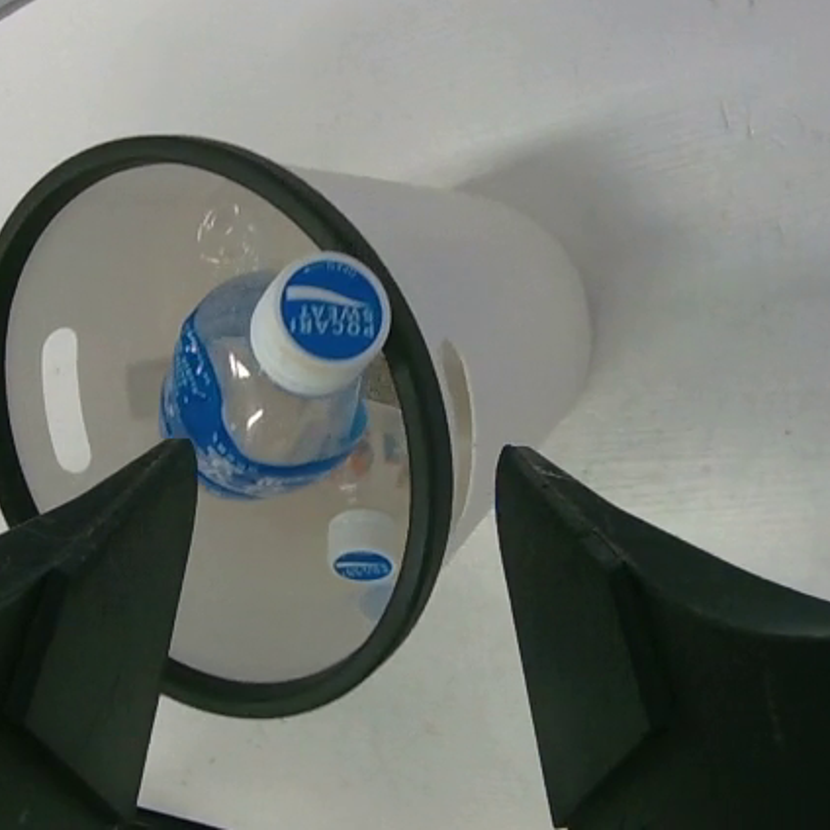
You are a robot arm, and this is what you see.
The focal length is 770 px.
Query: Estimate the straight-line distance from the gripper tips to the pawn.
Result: There isn't a pawn in this view.
Query: does the gripper's pointing line pass within 23 mm of the blue-label bottle at (249, 404)
(yes/no)
Result: No.
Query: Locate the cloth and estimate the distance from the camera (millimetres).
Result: I can't see the cloth here.
